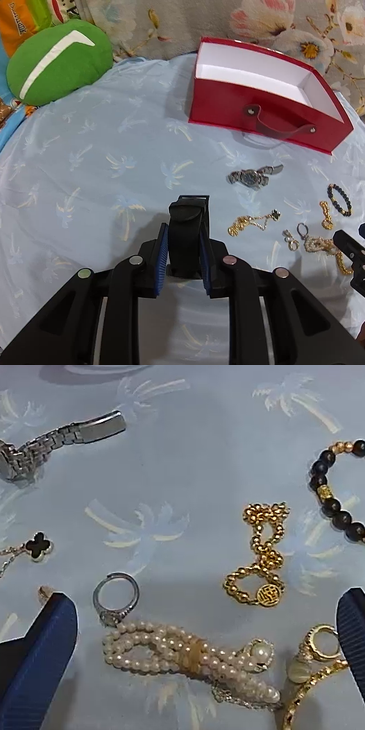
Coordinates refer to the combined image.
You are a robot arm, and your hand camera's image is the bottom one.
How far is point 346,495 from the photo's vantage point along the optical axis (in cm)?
19.1

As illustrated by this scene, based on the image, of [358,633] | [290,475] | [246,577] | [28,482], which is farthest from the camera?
[28,482]

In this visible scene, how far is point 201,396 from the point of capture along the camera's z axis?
0.237 meters

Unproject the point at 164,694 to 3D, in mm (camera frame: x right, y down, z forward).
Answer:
(-7, 58, 162)

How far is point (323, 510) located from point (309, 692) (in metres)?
0.082

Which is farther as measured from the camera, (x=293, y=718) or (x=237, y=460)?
(x=237, y=460)

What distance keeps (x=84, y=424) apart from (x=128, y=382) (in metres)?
0.049

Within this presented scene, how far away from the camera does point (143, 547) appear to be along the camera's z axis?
0.195 metres

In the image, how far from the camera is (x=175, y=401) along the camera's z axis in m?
0.239

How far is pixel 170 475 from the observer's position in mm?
213

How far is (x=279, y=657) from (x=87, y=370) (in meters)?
0.218

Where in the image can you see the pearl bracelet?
(188, 660)

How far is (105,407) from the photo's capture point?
245mm

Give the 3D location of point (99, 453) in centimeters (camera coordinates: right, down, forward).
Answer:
(-4.6, -5.0, 22.8)

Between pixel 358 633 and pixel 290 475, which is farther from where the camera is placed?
pixel 290 475

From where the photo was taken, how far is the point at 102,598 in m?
0.186

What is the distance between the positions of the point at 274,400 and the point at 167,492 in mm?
82

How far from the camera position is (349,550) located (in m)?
0.178
